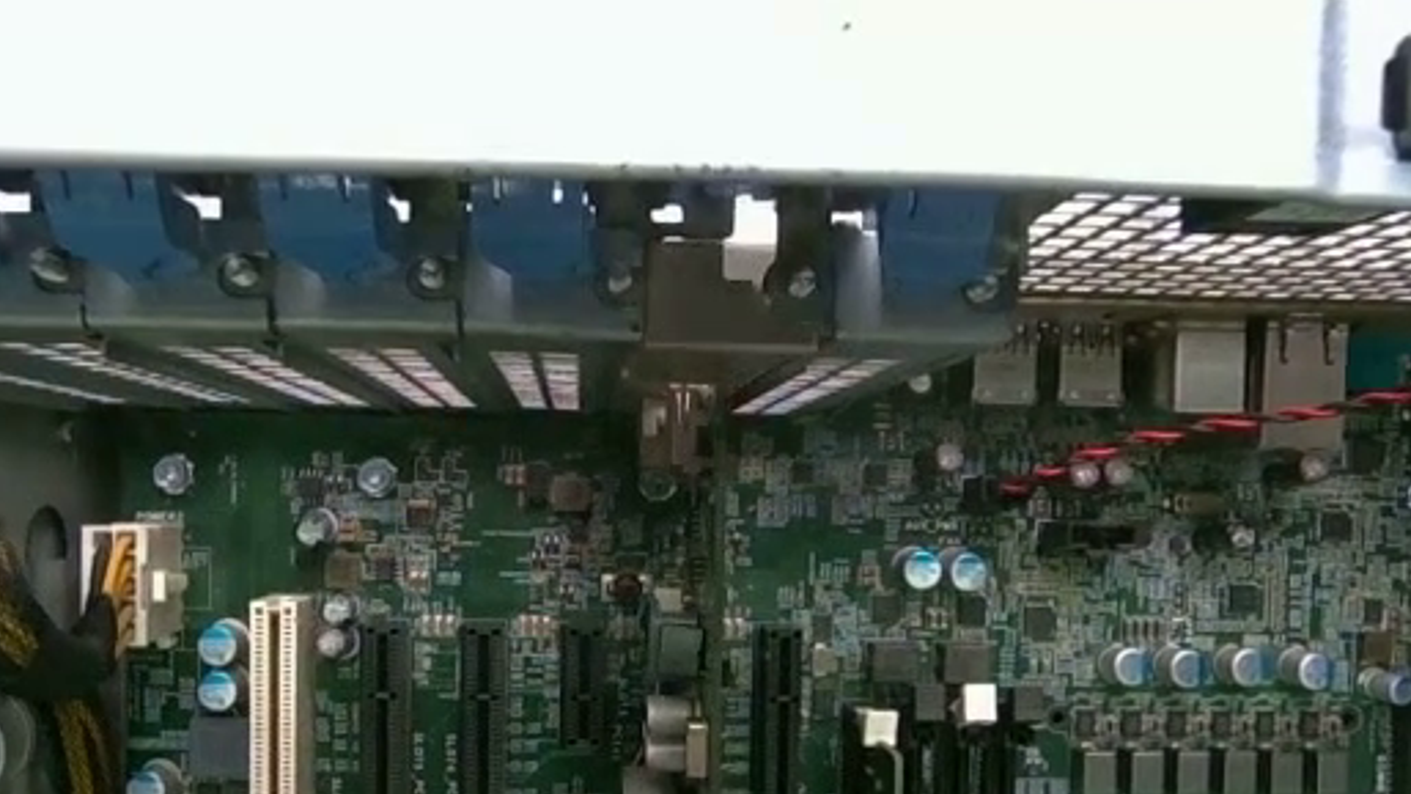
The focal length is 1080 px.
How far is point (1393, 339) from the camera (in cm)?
22.2
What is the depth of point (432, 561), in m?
0.226
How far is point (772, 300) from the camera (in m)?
0.121
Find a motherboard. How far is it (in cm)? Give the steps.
Location: (1066, 723)
Edges: (127, 717), (1393, 740)
Size in pixels = √((1393 − 127)² + (740 − 717)²) = 1266 px
Physical size ≈ 27.4 cm
Distance = focal length × physical size / size in pixels = 1080 × 27.4 / 1266 = 23.4 cm
